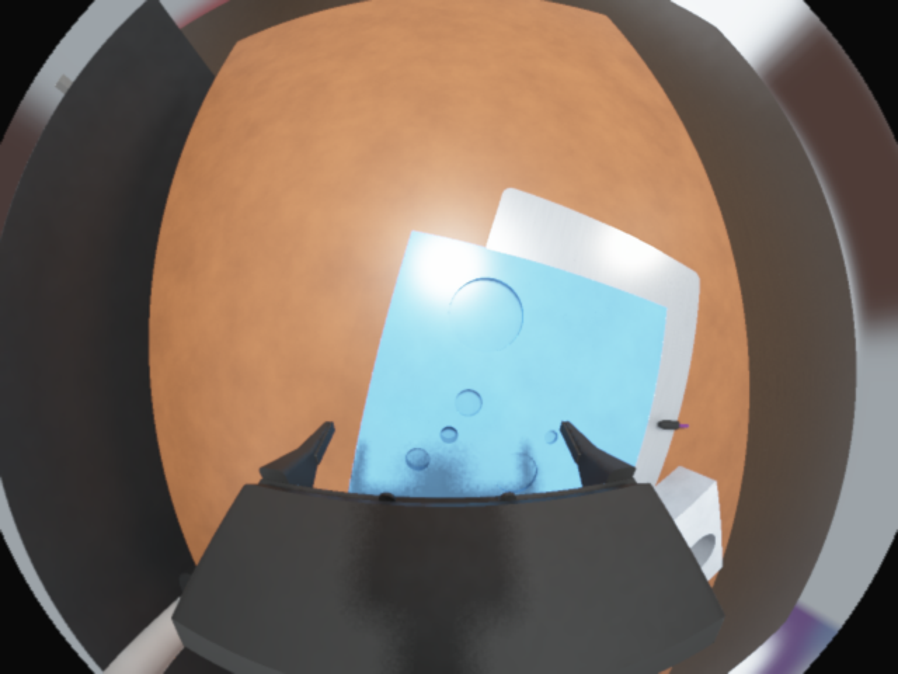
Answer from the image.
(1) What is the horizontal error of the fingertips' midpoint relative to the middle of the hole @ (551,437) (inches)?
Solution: 3.1
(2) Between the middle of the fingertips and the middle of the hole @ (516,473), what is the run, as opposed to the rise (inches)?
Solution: 2.8
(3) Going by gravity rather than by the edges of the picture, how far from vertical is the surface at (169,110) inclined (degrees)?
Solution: 0
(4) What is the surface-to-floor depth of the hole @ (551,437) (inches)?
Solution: 0.2
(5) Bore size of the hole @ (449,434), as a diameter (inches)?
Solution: 0.5
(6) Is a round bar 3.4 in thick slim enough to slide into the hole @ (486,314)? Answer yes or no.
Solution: no
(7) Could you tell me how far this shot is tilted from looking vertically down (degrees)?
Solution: 4
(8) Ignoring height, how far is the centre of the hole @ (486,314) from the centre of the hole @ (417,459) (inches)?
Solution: 4.3
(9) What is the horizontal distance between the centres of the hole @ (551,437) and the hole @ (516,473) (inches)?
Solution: 1.4
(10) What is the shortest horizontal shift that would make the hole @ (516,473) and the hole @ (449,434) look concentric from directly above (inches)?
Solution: 2.2
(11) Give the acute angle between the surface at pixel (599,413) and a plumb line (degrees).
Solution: 90
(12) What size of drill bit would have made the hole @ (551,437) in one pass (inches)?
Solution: 0.4
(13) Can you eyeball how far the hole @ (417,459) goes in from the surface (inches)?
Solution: 0.4
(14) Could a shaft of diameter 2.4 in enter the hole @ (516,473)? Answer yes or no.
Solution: no
